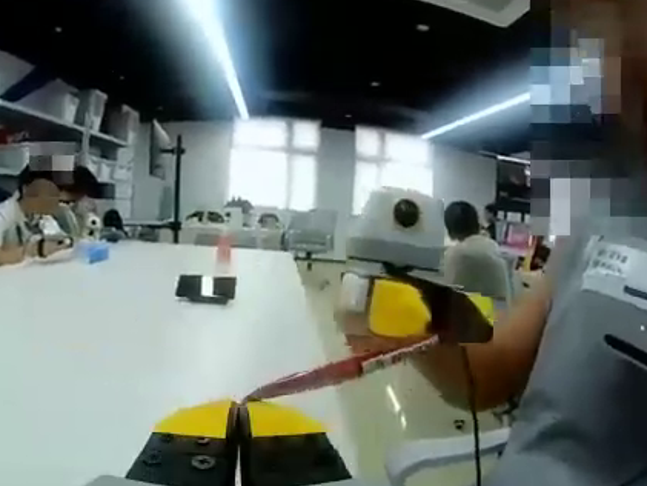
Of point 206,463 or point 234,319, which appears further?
point 234,319

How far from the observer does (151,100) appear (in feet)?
13.605

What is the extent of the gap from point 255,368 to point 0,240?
1330 mm

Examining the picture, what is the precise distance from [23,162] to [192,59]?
2.240m

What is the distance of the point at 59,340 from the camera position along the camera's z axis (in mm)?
448

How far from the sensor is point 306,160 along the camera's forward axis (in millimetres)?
5107

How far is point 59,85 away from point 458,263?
14.865 feet

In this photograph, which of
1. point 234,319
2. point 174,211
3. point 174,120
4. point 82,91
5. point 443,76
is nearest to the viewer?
point 234,319

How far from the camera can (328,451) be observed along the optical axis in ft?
0.238

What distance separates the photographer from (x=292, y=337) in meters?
0.676

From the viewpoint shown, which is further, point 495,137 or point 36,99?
point 495,137

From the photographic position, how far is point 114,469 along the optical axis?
0.224 m

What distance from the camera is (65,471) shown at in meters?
0.190

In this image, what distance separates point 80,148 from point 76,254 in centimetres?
237.6

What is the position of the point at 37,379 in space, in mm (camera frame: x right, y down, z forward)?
(-419, 212, 317)

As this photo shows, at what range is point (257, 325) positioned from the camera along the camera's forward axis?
0.722 metres

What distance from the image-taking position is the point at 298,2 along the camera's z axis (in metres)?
2.218

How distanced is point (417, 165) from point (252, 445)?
225.26 inches

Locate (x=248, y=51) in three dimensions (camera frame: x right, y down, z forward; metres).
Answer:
(-0.721, -2.123, 3.085)

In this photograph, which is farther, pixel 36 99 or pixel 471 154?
pixel 471 154

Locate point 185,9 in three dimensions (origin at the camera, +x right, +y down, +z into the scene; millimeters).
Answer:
(-1071, -2079, 2130)

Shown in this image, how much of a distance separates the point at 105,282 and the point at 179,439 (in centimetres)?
104.1

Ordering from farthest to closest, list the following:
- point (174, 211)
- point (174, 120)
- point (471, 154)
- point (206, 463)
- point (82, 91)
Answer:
point (471, 154)
point (174, 120)
point (82, 91)
point (174, 211)
point (206, 463)
